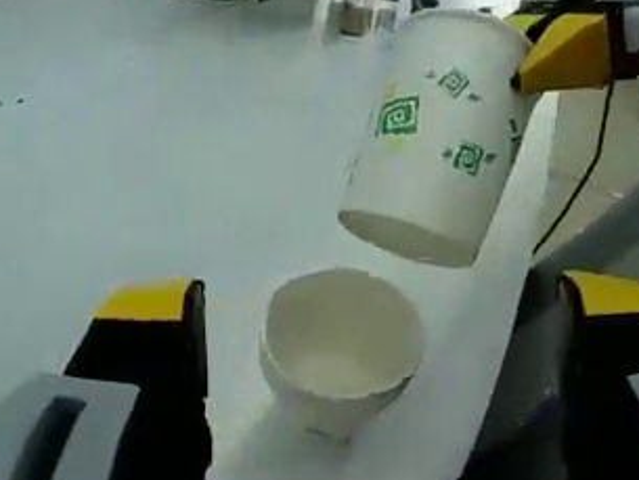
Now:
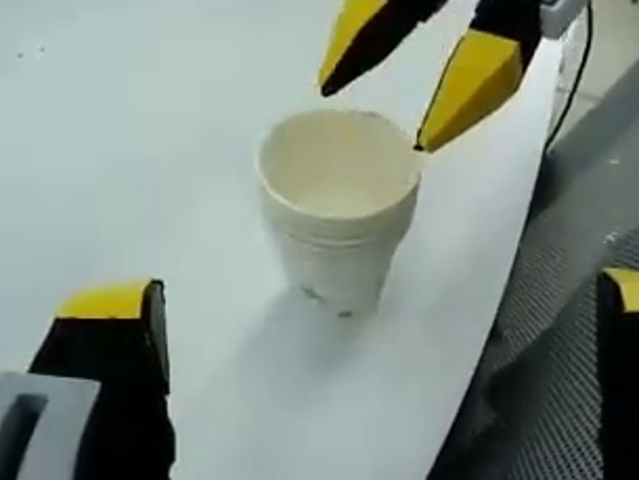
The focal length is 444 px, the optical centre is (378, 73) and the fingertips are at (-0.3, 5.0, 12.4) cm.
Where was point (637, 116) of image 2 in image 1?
[626, 246]
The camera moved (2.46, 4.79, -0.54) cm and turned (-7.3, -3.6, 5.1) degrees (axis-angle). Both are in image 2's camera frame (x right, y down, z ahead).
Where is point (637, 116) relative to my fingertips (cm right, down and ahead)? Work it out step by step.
Same point in image 1: (626, 246)
Lens distortion: too large to triangulate
Depth by eye ≈ 30.0 cm
Right of the camera ≈ 20.1 cm
Down from the camera ≈ 3.3 cm
From the fingertips = (right, down, depth) − fingertips = (20.1, 3.3, 30.0) − (-0.3, 5.0, 12.4) = (20.4, -1.7, 17.6) cm
Between the fingers? no
